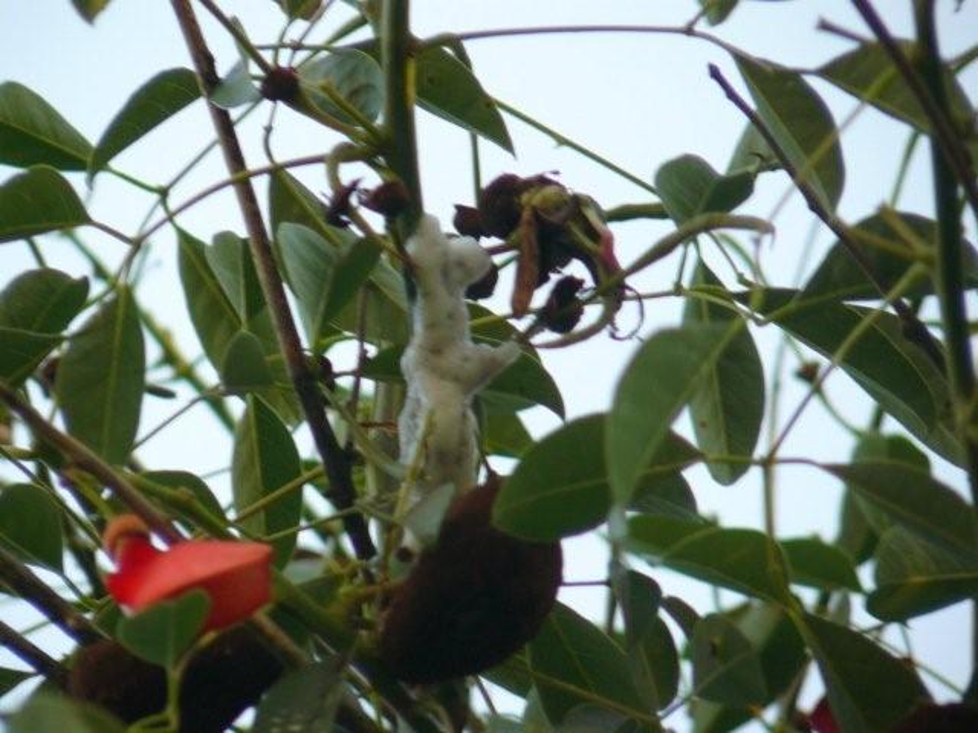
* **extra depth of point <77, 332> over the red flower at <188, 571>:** 0.159 m.
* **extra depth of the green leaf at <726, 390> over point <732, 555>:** 0.125 m.
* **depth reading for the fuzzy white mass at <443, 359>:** 0.744 m.
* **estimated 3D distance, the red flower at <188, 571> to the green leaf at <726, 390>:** 0.246 m.
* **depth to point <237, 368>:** 0.777 m.
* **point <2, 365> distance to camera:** 0.799 m.
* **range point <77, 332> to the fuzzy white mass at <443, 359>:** 0.137 m.
